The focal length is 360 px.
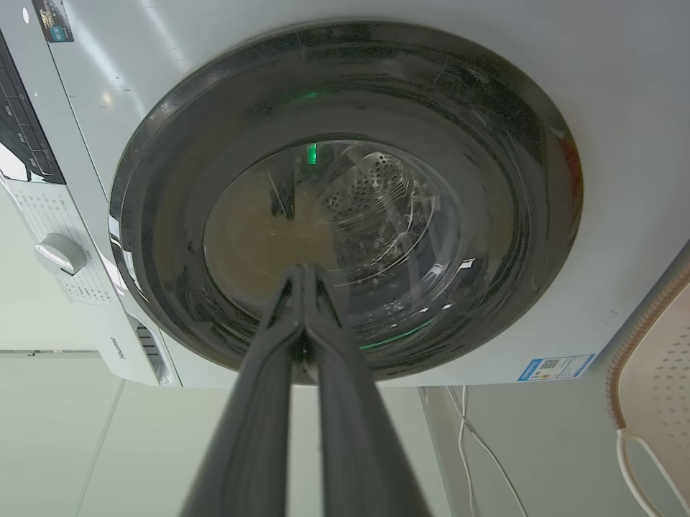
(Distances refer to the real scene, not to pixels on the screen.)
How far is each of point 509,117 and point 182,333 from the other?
440 mm

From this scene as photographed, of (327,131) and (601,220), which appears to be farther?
(601,220)

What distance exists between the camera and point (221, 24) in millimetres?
274

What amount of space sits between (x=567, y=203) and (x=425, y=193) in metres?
0.139

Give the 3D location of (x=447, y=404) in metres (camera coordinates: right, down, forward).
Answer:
(0.396, 0.574, 1.452)

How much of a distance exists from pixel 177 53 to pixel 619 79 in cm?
40.8

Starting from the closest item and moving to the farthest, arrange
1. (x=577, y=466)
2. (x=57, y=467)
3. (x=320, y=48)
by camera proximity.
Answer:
(x=320, y=48)
(x=577, y=466)
(x=57, y=467)

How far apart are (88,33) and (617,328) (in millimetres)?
823

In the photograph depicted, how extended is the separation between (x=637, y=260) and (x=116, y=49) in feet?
2.213

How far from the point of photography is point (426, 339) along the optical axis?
54.4cm

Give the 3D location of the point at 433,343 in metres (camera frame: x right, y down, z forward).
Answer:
(0.128, 0.126, 0.545)

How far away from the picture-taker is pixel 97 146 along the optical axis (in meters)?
0.334

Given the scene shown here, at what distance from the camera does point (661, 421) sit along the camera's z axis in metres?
0.462

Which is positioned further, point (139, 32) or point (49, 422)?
point (49, 422)

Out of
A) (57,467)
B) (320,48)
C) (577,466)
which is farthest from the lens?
(57,467)

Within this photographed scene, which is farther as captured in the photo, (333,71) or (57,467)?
(57,467)

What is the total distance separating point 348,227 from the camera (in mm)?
463

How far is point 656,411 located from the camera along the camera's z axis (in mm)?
468

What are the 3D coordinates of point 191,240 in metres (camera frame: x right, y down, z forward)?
(-0.170, -0.019, 0.376)

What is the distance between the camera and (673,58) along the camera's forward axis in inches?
13.77

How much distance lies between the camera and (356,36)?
0.266 m

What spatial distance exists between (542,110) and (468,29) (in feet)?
0.304

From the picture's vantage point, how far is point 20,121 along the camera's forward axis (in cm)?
31.8
